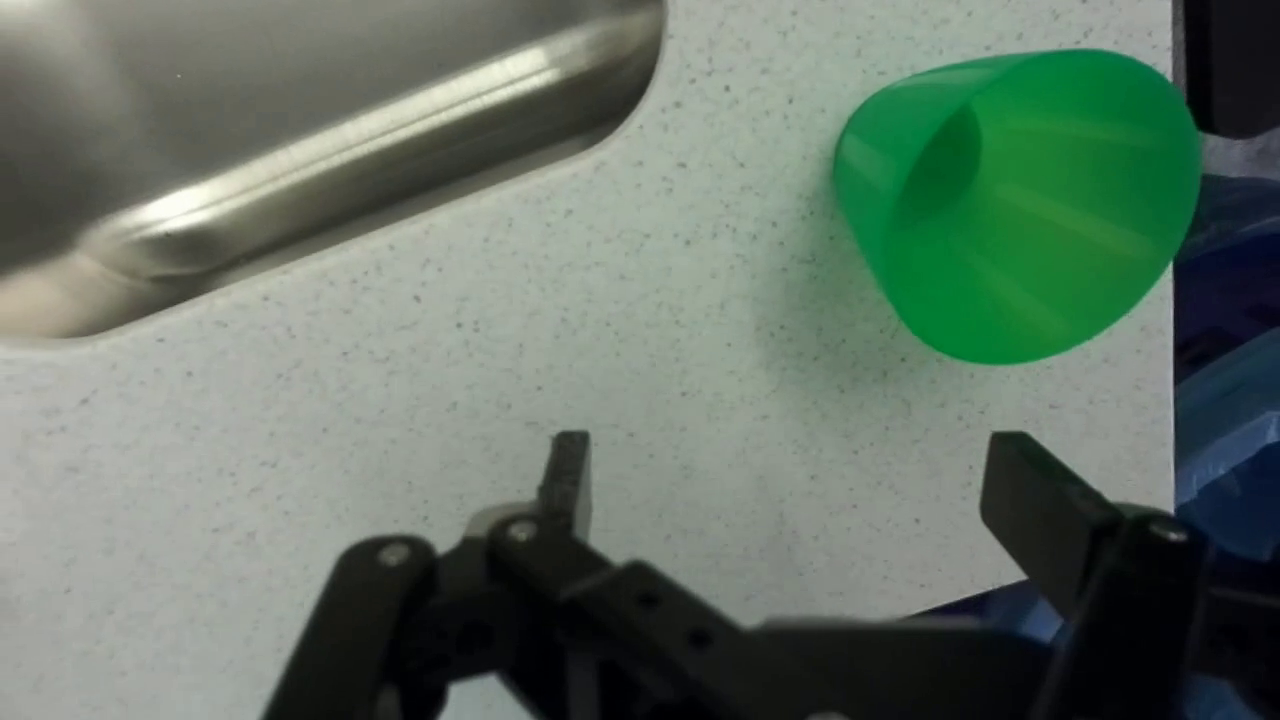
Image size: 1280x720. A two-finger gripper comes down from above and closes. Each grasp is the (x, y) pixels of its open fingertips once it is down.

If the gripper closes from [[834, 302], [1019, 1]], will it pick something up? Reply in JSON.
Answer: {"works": true}

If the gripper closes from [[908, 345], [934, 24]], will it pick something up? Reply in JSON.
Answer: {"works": true}

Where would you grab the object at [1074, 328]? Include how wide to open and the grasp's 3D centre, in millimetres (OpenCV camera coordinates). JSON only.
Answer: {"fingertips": [[864, 300], [1024, 32]], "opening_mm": 90, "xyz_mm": [92, -59, 230]}

